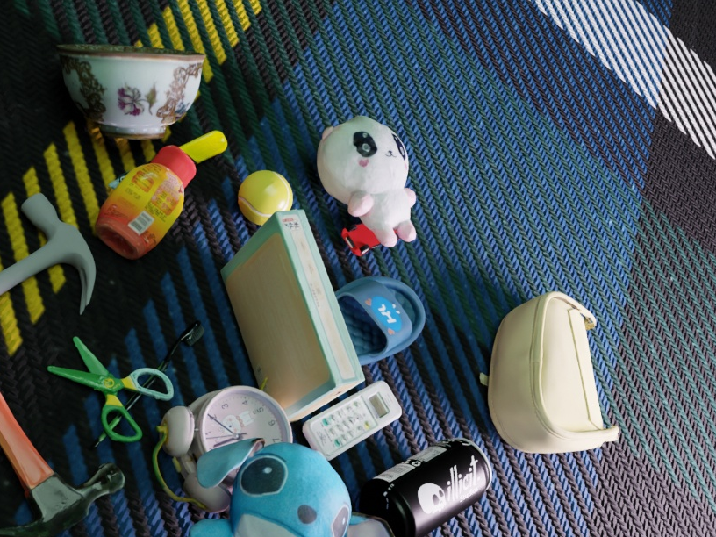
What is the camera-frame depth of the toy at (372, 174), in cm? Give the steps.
Opposite edges: (381, 123), (381, 244)
Actual size across the line of sight ≈ 15.5 cm
Size in the image = 244 − 123 = 121 px
Focal length ≈ 810 px
Depth = focal length × actual size / size in the image = 810 × 15.5 / 121 = 103.8 cm
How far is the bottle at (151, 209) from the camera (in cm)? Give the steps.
Opposite edges: (188, 155), (109, 247)
Actual size across the line of sight ≈ 13.3 cm
Size in the image = √((188 − 109)² + (247 − 155)²) = 121 px
Depth = focal length × actual size / size in the image = 810 × 13.3 / 121 = 89.0 cm
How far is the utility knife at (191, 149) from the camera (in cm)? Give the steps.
Opposite edges: (112, 188), (225, 137)
Actual size across the line of sight ≈ 14.5 cm
Size in the image = √((225 − 112)² + (188 − 137)²) = 124 px
Depth = focal length × actual size / size in the image = 810 × 14.5 / 124 = 94.7 cm
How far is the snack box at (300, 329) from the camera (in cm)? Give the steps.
Opposite edges: (257, 229), (320, 408)
Actual size across the line of sight ≈ 20.2 cm
Size in the image = √((320 − 257)² + (408 − 229)²) = 190 px
Depth = focal length × actual size / size in the image = 810 × 20.2 / 190 = 86.1 cm
